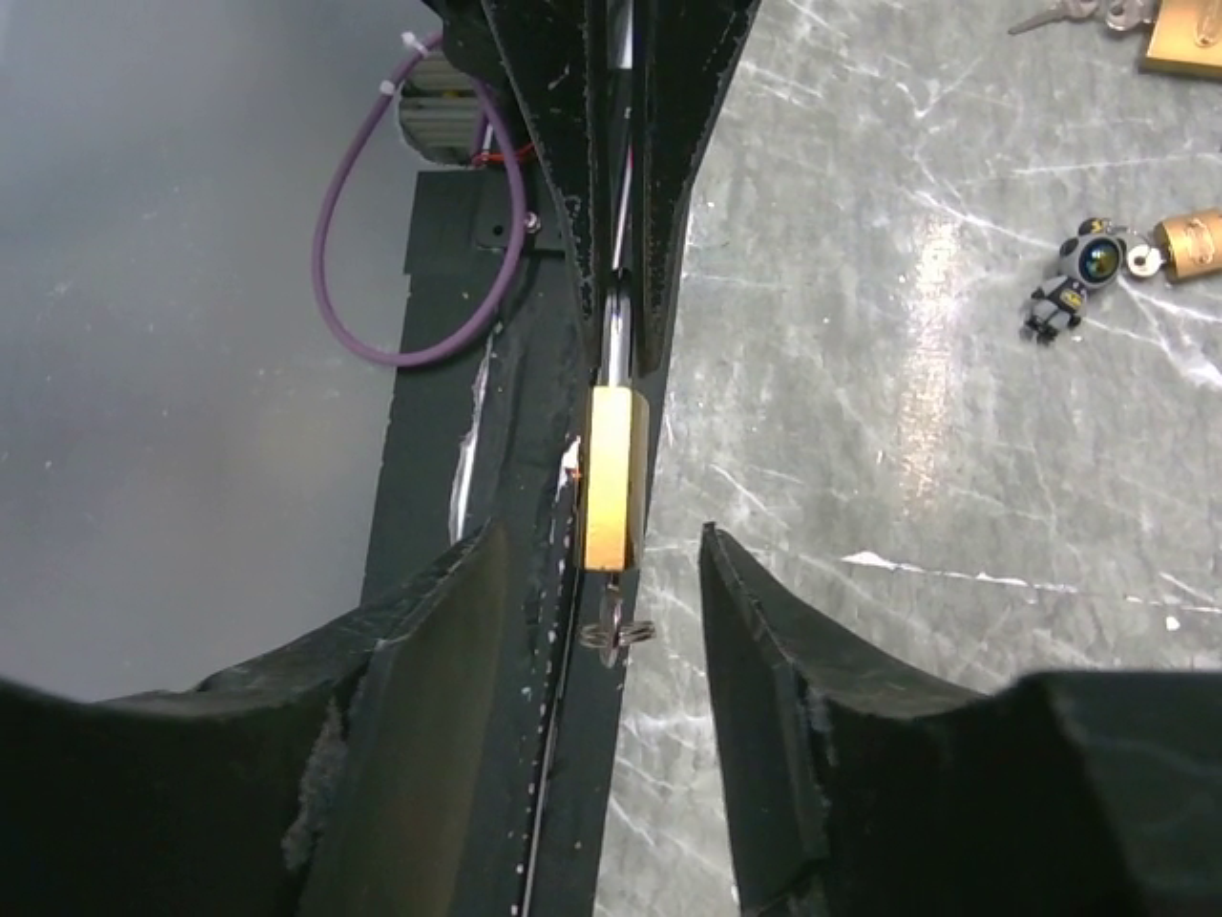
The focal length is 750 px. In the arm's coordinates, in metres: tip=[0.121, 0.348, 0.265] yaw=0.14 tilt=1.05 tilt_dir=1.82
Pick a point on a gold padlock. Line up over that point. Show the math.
Gold padlock: at (1190, 237)
Going straight down, the gripper lands at: (597, 547)
Gap right in the image ≈ 0.235 m
Gap up in the image ≈ 0.157 m
Image right, in the arm's axes = (cos(yaw), sin(yaw)) = (cos(0.14), sin(0.14)) = (0.990, 0.140)
Image up, in the arm's axes = (-sin(yaw), cos(yaw)) = (-0.140, 0.990)
Move = gap right * image right + gap up * image up = 0.235 * (0.990, 0.140) + 0.157 * (-0.140, 0.990) = (0.211, 0.188) m
Goal = tip + move = (0.121, 0.348) + (0.211, 0.188) = (0.332, 0.536) m
Distance to move = sqrt(0.211^2 + 0.188^2) = 0.283 m
Already lined up (within 0.02 m)? 0.283 >= 0.02, so no
